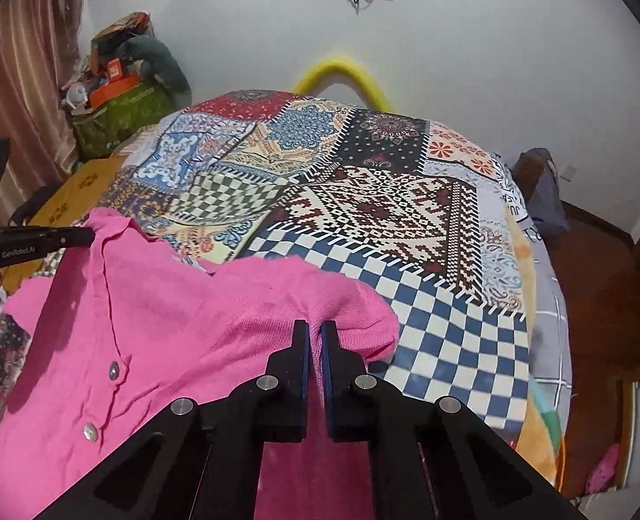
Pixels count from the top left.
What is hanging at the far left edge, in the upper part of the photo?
It is a shiny brownish-pink curtain.
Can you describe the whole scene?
A black two-fingered gripper is pinching a bright pink buttoned garment over a bed. The bed has a multicoloured patchwork-patterned cover, and a yellow arch shape stands behind it against a pale wall. A pile of assorted items sits in the upper left corner next to a curtain.
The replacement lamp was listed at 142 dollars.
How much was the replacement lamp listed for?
142 dollars
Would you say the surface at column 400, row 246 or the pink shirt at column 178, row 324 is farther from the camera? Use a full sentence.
Of the pair the surface at column 400, row 246 and the pink shirt at column 178, row 324, the one farther out is the surface at column 400, row 246.
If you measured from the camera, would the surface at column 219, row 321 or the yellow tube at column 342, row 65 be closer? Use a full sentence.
Comparing how far the surface at column 219, row 321 and the yellow tube at column 342, row 65 are from the camera, the nearer is the surface at column 219, row 321.
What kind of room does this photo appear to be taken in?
It appears to be a bedroom.
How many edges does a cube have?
A cube has twelve edges.
